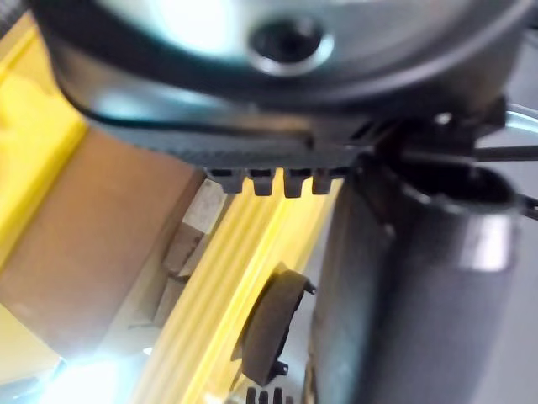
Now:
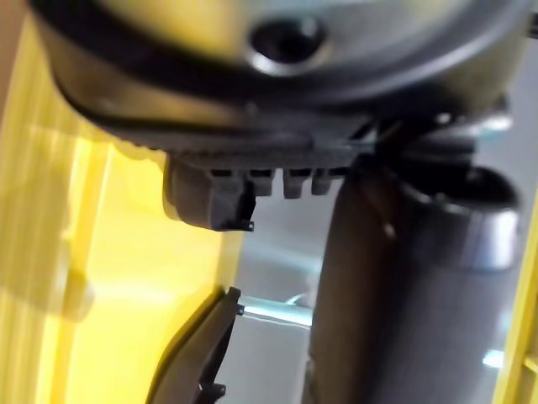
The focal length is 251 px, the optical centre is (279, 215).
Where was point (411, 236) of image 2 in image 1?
on the gripper
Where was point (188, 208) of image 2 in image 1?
[248, 357]
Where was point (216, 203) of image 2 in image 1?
[266, 359]
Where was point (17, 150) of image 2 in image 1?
[191, 336]
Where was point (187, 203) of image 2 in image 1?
[248, 354]
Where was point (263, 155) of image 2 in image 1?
on the gripper
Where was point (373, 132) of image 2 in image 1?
on the gripper
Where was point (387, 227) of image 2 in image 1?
on the gripper
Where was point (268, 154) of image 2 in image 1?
on the gripper
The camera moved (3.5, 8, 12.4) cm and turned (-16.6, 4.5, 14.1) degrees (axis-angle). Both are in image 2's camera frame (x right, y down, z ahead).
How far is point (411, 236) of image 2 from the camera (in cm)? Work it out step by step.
Same point in image 1: it moves with the camera, so can't triangulate
Depth: about 4.6 cm
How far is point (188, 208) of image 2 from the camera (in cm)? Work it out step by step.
Same point in image 1: (248, 357)
Lens distortion: small
With the camera's turn undone = (248, 357) rotated by (16.6, -4.5, -14.1) degrees = (256, 279)
Shift in y = 279 - 208 = 71 px
Pixels from centre = 279 - 215 = 64 px
Depth = (focal length * move down - pixels from centre * move ahead) / shift = (251 * 8 - 64 * 12.4) / 71 = (2008 - 793.6) / 71 = 1214.4 / 71 = 17.1 cm
